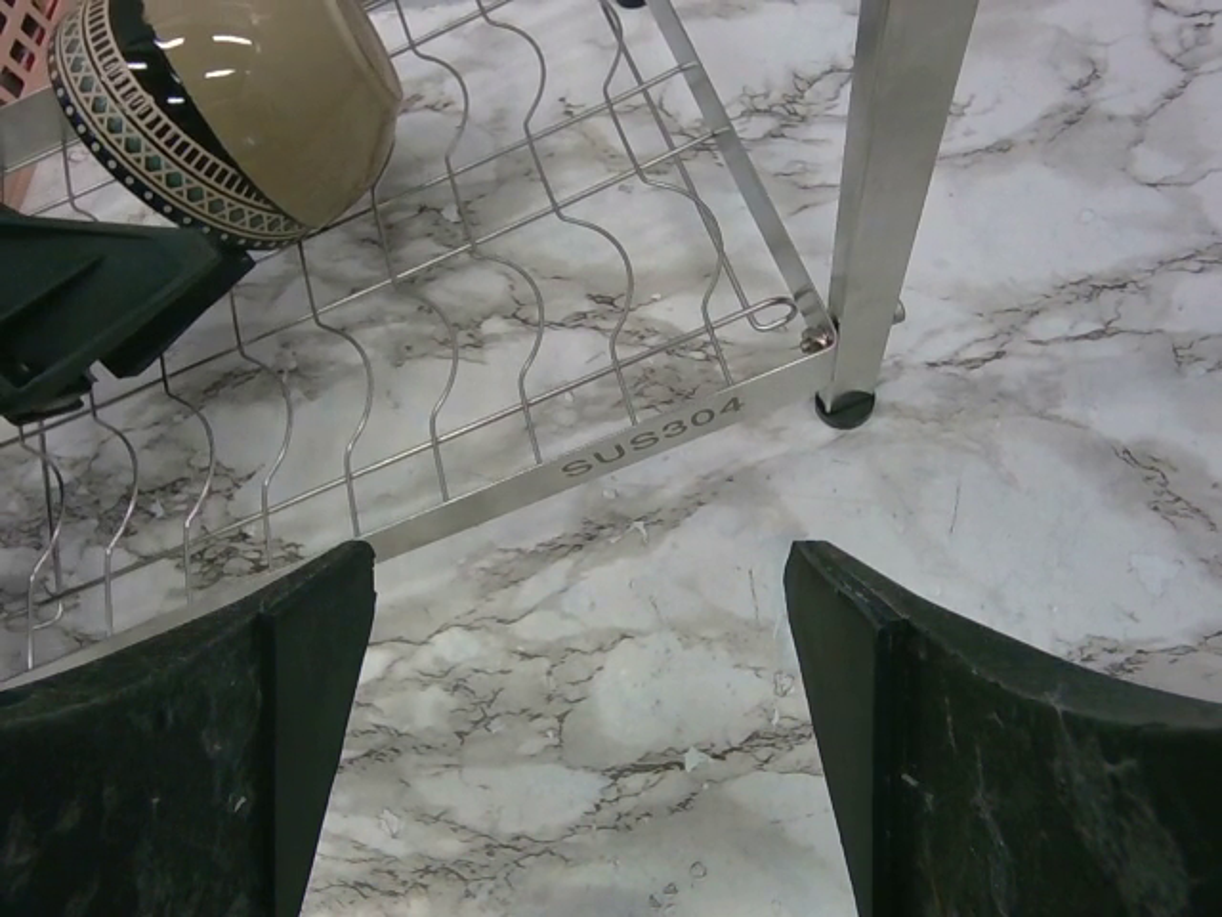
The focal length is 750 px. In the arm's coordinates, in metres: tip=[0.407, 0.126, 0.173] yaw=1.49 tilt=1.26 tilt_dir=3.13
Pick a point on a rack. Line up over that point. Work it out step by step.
Rack: at (566, 287)
Where the gripper would land: (683, 651)
Error right in the image ≈ -0.047 m
Error up in the image ≈ 0.168 m
Image right, in the arm's axes = (cos(yaw), sin(yaw)) = (cos(1.49), sin(1.49)) = (0.081, 0.997)
Image up, in the arm's axes = (-sin(yaw), cos(yaw)) = (-0.997, 0.081)
Move = error right × image right + error up × image up = -0.047 × (0.081, 0.997) + 0.168 × (-0.997, 0.081) = (-0.171, -0.033) m
Target = tip + move = (0.407, 0.126) + (-0.171, -0.033) = (0.236, 0.093) m
Distance to move = √((-0.171)² + (-0.033)²) = 0.174 m
Lined up already (within 0.02 m)? 0.174 ≥ 0.02, so no
